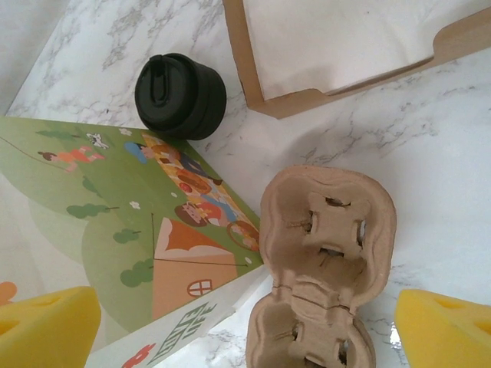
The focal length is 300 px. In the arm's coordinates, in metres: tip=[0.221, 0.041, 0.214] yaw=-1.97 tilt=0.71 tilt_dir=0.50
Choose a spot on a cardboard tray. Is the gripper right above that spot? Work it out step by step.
Cardboard tray: pixel (468, 36)
Where the gripper would land: (366, 233)
Offset right in the picture ≈ 0.061 m
Offset up in the picture ≈ 0.130 m
Picture right, in the arm's axes = (cos(yaw), sin(yaw)) = (cos(-1.97), sin(-1.97)) = (-0.389, -0.921)
Picture up, in the arm's axes = (-sin(yaw), cos(yaw)) = (0.921, -0.389)
Move = offset right × picture right + offset up × picture up = 0.061 × (-0.389, -0.921) + 0.130 × (0.921, -0.389) = (0.096, -0.107) m
Goal = tip + move = (0.221, 0.041) + (0.096, -0.107) = (0.317, -0.066) m
Length of the move = √(0.096² + (-0.107)²) = 0.144 m
Lined up (within 0.02 m)? 0.144 ≥ 0.02, so no
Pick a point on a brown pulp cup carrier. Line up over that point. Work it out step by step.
Brown pulp cup carrier: pixel (327, 218)
Where the gripper would land: (366, 233)
Offset right in the picture ≈ -0.040 m
Offset up in the picture ≈ 0.005 m
Picture right, in the arm's axes = (cos(yaw), sin(yaw)) = (cos(-1.97), sin(-1.97)) = (-0.389, -0.921)
Picture up, in the arm's axes = (-sin(yaw), cos(yaw)) = (0.921, -0.389)
Move = offset right × picture right + offset up × picture up = -0.040 × (-0.389, -0.921) + 0.005 × (0.921, -0.389) = (0.020, 0.035) m
Goal = tip + move = (0.221, 0.041) + (0.020, 0.035) = (0.241, 0.076) m
Length of the move = √(0.020² + 0.035²) = 0.040 m
Lined up already (within 0.02 m)? 0.040 ≥ 0.02, so no
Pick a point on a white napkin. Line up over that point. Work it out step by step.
White napkin: pixel (324, 45)
Where the gripper would land: (366, 233)
Offset right in the picture ≈ -0.039 m
Offset up in the picture ≈ 0.157 m
Picture right, in the arm's axes = (cos(yaw), sin(yaw)) = (cos(-1.97), sin(-1.97)) = (-0.389, -0.921)
Picture up, in the arm's axes = (-sin(yaw), cos(yaw)) = (0.921, -0.389)
Move = offset right × picture right + offset up × picture up = -0.039 × (-0.389, -0.921) + 0.157 × (0.921, -0.389) = (0.160, -0.025) m
Goal = tip + move = (0.221, 0.041) + (0.160, -0.025) = (0.381, 0.016) m
Length of the move = √(0.160² + (-0.025)²) = 0.162 m
Lined up already (within 0.02 m)? 0.162 ≥ 0.02, so no
